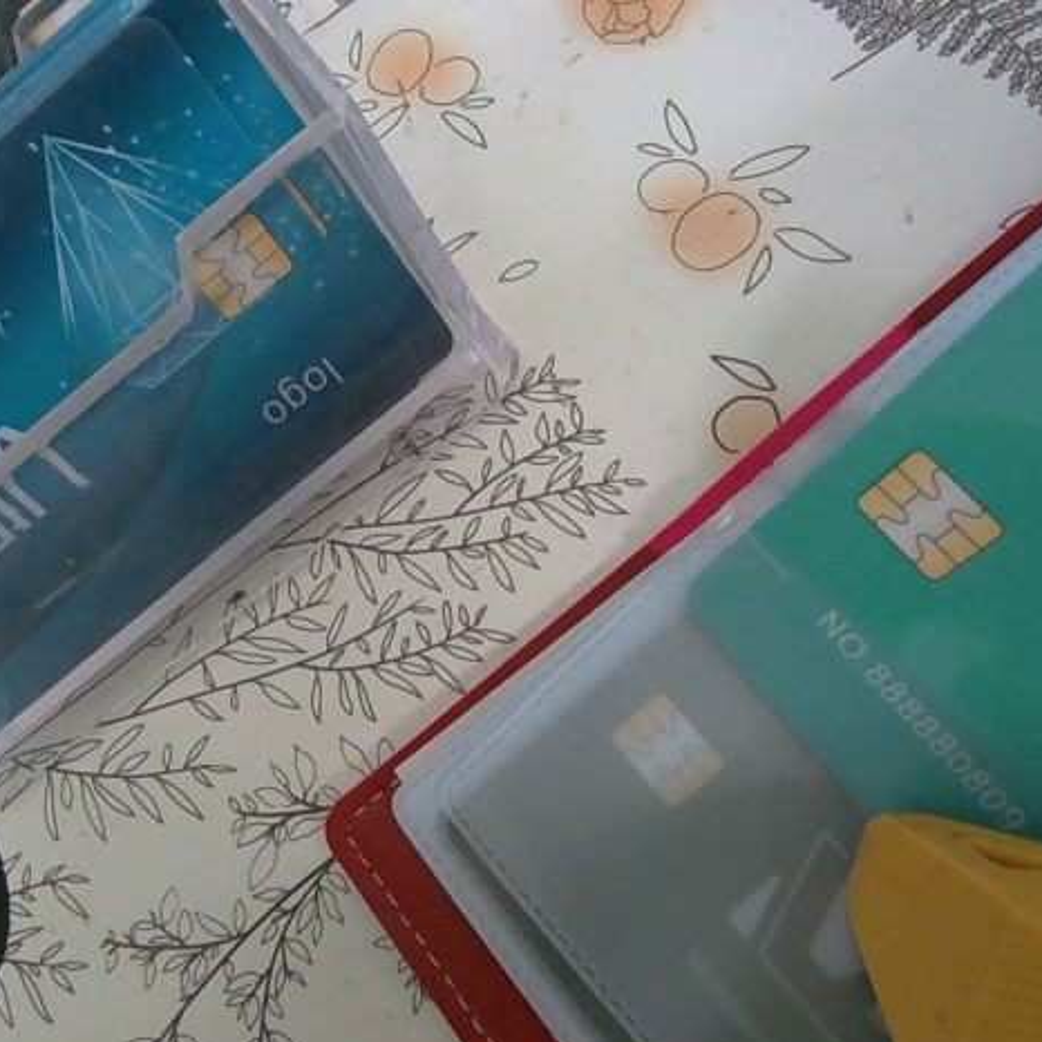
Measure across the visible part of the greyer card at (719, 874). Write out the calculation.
True size ≈ 3.6 cm
Endpoints: (587, 987), (830, 780)
Apparent size = √((830 - 587)² + (987 - 780)²) = 319 px
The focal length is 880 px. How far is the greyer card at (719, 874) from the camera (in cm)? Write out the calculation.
Depth = focal length × true size / apparent size = 880 × 3.6 / 319 = 9.9 cm
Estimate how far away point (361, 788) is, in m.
0.122
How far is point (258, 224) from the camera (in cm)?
10.6
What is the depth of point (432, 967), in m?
0.114
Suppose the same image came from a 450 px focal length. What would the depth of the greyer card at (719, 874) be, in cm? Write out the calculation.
Depth = focal length × true size / apparent size = 450 × 3.6 / 319 = 5.1 cm
